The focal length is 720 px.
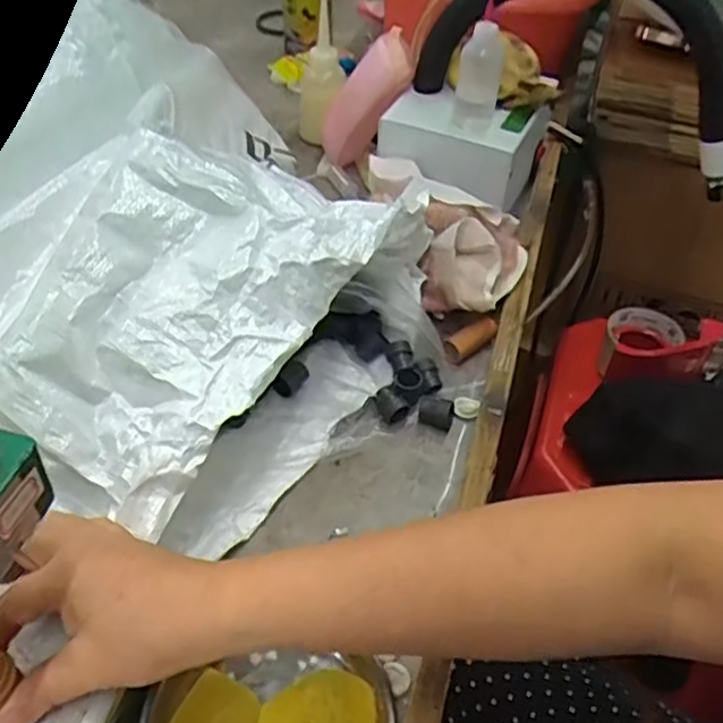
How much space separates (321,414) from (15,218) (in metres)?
0.261

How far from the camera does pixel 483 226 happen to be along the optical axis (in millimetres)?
601

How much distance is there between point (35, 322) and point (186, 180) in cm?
13.2

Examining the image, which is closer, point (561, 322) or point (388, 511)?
point (388, 511)

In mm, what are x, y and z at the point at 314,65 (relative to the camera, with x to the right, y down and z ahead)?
(-53, -335, 814)

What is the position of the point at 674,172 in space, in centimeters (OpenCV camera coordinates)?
(35.5, -21.4, 81.5)

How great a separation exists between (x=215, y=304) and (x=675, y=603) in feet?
0.956

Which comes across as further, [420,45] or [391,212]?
[420,45]

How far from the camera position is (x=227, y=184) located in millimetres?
485

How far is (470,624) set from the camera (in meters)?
0.332

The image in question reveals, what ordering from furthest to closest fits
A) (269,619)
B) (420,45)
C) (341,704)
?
(420,45), (341,704), (269,619)

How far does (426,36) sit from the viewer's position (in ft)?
2.421

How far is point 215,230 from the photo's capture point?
477mm

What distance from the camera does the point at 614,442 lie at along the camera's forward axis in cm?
70.5

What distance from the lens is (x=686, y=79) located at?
2.577 ft

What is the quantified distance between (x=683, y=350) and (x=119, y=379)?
0.583 metres

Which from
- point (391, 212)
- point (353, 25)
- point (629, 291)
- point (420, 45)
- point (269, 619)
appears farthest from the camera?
point (353, 25)

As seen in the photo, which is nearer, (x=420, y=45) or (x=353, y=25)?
(x=420, y=45)

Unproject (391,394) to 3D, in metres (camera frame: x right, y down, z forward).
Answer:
(0.023, 0.025, 0.541)

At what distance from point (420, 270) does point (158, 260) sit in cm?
21.6

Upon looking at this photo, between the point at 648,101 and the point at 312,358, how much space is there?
51.3 centimetres

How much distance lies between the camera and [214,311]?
0.433 metres

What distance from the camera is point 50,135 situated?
1.862 ft
